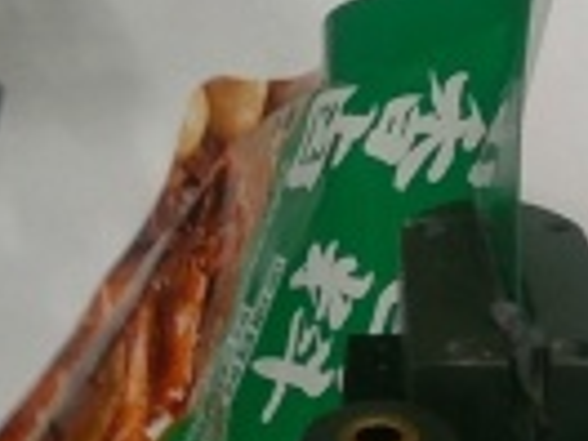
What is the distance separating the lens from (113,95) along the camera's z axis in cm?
33.6

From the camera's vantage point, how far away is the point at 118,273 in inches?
11.26

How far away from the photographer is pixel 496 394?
0.256ft

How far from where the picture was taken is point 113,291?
282 millimetres

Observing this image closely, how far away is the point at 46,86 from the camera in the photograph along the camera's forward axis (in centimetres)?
34.6

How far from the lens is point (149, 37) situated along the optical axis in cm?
34.9

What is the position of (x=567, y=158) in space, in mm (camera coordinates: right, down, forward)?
(80, -18, 276)

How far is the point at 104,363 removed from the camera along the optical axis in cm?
26.3

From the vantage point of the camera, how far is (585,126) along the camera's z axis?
0.923 feet

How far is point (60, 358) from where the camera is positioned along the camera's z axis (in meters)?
0.273
